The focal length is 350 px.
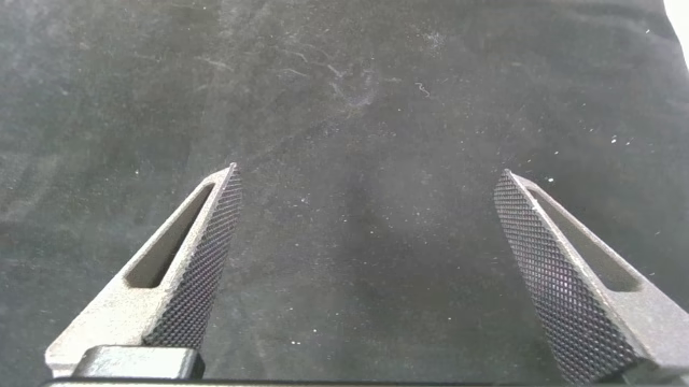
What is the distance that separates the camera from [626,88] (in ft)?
0.822

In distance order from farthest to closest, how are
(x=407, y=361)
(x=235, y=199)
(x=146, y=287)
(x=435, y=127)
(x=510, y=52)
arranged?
1. (x=510, y=52)
2. (x=435, y=127)
3. (x=407, y=361)
4. (x=235, y=199)
5. (x=146, y=287)

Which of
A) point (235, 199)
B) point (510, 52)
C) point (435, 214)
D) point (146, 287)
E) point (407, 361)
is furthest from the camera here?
point (510, 52)

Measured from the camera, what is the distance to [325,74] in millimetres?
249

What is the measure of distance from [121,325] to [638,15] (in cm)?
39.2

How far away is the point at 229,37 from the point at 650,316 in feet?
0.917

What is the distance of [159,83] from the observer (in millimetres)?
243

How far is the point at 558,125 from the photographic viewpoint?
0.238 meters

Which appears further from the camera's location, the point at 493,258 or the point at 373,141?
the point at 373,141

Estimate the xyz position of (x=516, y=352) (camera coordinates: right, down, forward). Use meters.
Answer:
(0.094, 0.084, 0.188)

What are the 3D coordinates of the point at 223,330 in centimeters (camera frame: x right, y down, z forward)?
(-6.4, 7.2, 18.8)

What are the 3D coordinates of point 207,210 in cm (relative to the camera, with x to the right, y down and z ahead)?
(-4.1, 0.4, 10.5)

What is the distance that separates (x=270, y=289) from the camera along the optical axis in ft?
0.643

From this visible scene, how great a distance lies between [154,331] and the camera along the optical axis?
2.94 inches

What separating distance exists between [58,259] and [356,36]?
0.244 meters

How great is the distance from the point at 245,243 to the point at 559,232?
6.28 inches

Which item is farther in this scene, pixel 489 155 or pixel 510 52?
pixel 510 52

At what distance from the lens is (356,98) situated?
242 mm

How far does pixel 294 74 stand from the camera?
249 mm

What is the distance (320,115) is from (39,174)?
18.1 cm

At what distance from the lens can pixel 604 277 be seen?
3.51 inches

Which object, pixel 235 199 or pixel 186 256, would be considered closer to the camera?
pixel 186 256

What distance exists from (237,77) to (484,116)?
174 mm
